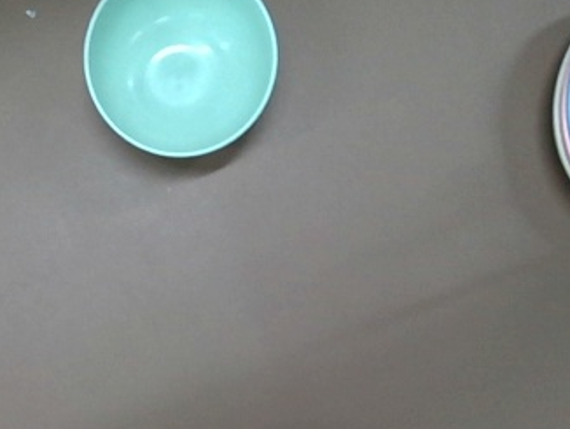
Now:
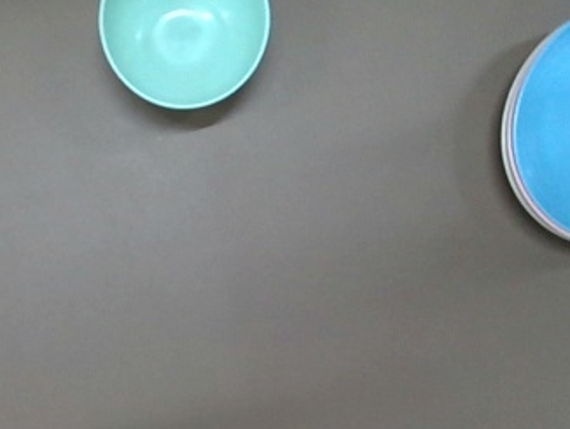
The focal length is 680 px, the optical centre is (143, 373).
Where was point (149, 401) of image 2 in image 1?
out of view
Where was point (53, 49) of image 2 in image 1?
[37, 110]
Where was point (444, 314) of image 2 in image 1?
[516, 336]
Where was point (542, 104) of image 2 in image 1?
out of view
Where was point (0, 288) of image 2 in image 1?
[15, 378]
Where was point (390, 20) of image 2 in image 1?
[408, 21]
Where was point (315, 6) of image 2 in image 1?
[321, 18]
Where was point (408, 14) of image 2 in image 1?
[427, 12]
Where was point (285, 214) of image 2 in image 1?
[321, 252]
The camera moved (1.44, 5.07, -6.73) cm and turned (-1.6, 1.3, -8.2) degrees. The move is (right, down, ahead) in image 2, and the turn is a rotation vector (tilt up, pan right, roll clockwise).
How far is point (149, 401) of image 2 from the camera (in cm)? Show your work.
Match in image 1: out of view, so can't triangulate
Depth by eye ≈ 62.9 cm
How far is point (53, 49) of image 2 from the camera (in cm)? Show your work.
Match in image 1: (37, 110)
Lens distortion: small
With the camera's turn undone = (37, 110) rotated by (1.6, -1.3, 8.2) degrees = (60, 73)
Shift in y = 73 - 49 = 24 px
Pixels from centre = 73 - 373 = -300 px
Depth = (focal length · move down - pixels from centre · move ahead) / shift = (680 · 5.07 - (-300) · (-6.73)) / 24 = (3447.6 - 2019) / 24 = 1428.6 / 24 = 59.5 cm
